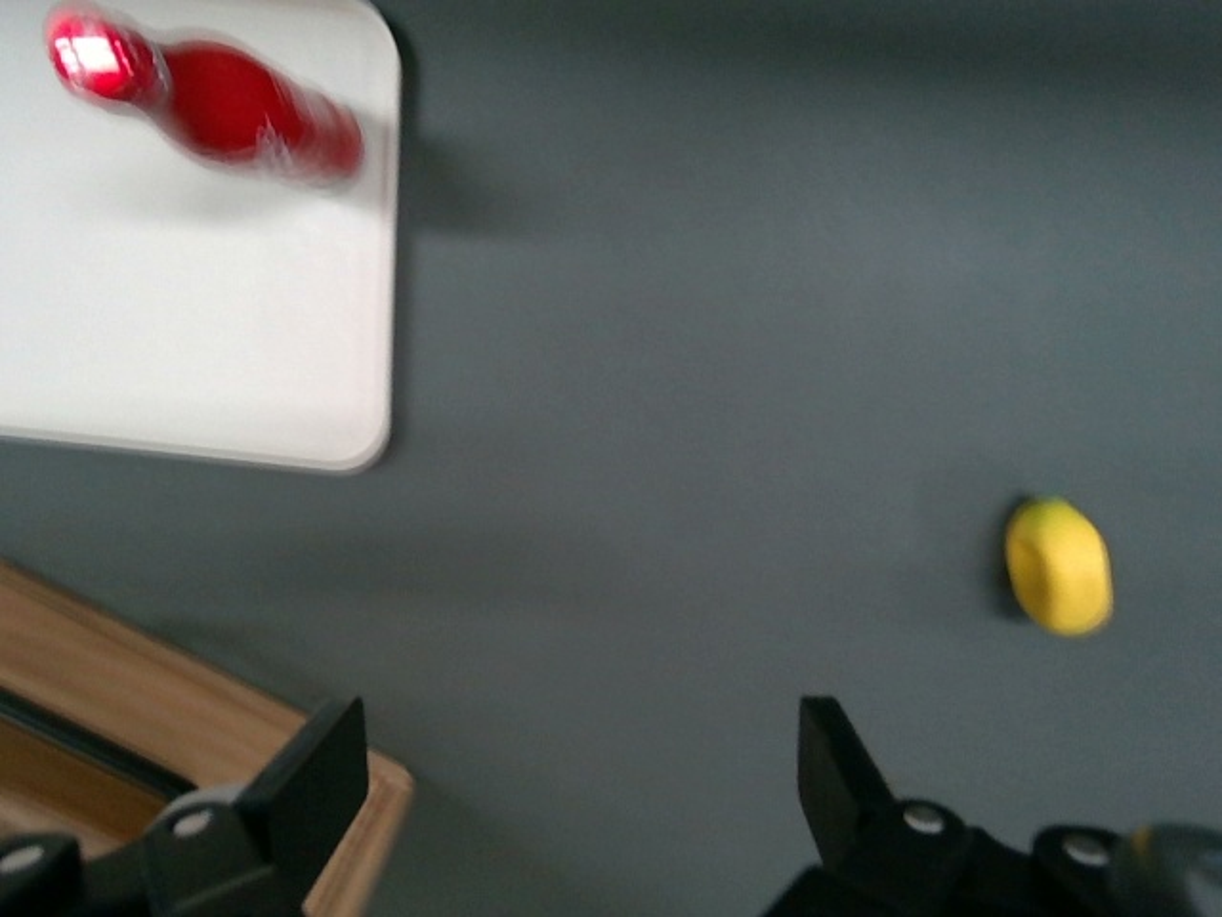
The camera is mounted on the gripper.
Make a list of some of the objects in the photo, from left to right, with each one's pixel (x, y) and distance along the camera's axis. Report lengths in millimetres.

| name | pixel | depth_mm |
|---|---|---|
| white tray | [153, 297] | 433 |
| red bottle | [218, 102] | 298 |
| yellow lemon | [1058, 568] | 416 |

